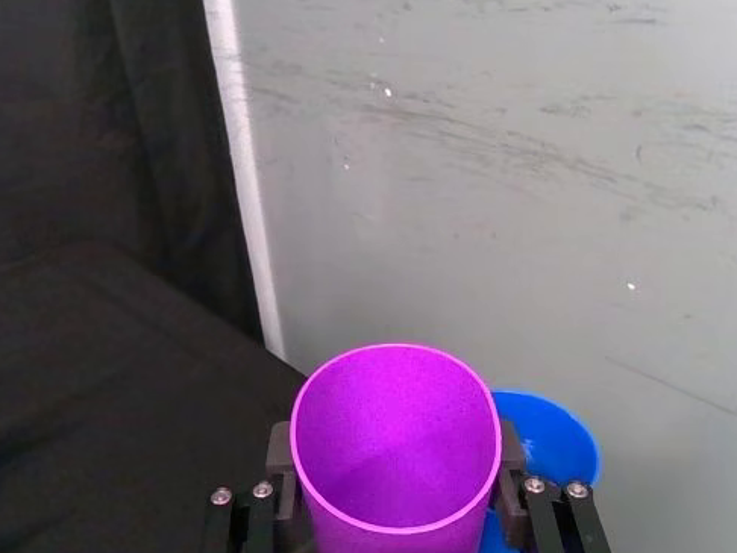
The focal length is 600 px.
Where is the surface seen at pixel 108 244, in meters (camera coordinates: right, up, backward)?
(-0.352, 0.043, -0.795)

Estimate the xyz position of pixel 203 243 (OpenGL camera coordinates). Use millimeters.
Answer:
(-268, 55, -963)

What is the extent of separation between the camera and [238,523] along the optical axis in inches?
5.54

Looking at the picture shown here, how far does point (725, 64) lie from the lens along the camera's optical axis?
0.44 m

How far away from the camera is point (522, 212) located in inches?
24.82

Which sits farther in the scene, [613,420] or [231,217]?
[231,217]

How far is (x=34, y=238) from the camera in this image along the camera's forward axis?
779mm

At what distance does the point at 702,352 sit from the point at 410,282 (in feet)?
1.21

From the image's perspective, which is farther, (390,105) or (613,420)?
(390,105)

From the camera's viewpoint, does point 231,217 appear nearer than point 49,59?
No

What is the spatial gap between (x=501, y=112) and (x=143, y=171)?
1.684 ft

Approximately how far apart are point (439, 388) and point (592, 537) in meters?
0.05

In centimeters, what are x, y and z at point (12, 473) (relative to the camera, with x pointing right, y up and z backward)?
(-27.3, -15.1, -45.2)

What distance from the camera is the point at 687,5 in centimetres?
44.4

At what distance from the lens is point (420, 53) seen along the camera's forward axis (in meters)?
0.65

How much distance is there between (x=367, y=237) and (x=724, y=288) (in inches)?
17.94

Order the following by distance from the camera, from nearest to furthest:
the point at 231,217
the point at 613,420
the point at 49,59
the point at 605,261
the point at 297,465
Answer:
the point at 297,465
the point at 605,261
the point at 613,420
the point at 49,59
the point at 231,217

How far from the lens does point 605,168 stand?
0.54 meters

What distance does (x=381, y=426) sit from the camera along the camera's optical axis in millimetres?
174

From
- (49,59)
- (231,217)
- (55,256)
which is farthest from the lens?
(231,217)

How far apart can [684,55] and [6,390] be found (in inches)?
25.31

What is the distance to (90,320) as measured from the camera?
634mm

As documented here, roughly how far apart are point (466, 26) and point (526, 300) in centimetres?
30.0
